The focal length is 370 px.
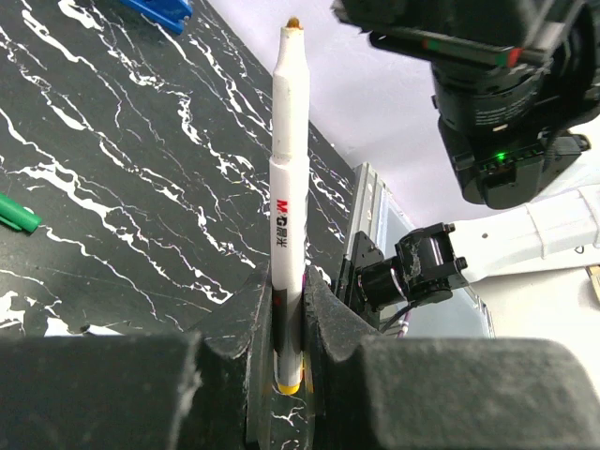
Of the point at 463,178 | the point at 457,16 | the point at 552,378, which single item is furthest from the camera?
the point at 463,178

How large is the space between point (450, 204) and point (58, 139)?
684 mm

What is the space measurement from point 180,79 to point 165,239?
0.208 meters

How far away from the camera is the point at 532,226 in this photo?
391mm

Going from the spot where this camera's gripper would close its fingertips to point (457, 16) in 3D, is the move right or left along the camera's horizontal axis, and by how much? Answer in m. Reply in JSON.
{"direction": "right", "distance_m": 0.049}

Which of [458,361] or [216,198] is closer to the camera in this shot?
[458,361]

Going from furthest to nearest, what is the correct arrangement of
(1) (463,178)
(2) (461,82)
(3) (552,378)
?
(1) (463,178)
(2) (461,82)
(3) (552,378)

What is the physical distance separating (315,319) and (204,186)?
1.037ft

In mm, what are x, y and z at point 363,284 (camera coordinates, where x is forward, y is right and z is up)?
(507, 96, -79)

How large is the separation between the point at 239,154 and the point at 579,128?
0.330 metres

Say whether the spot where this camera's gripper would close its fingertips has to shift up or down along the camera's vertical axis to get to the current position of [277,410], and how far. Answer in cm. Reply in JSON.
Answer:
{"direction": "down", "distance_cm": 14.9}

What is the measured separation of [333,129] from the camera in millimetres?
676

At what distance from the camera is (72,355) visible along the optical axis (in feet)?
0.110

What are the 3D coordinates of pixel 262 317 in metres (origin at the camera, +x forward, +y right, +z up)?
(0.094, -0.008, -0.023)

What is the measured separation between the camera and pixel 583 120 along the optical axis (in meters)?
0.209

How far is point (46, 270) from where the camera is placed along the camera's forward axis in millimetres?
243

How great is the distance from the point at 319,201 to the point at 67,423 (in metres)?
0.520

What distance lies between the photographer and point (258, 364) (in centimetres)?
8.3

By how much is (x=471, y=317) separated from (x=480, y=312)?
84 millimetres

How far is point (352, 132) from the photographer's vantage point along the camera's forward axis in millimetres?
681

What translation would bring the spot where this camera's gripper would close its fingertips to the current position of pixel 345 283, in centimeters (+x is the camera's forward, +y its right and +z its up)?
(35.5, 7.3, -5.8)

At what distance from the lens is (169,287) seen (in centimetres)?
30.6

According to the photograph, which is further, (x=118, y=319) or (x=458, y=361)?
(x=118, y=319)

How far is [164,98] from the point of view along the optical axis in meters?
0.391

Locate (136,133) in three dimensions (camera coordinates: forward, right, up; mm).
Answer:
(344, -148, 88)

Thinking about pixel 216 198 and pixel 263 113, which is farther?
pixel 263 113

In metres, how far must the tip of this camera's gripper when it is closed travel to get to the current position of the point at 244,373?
0.087
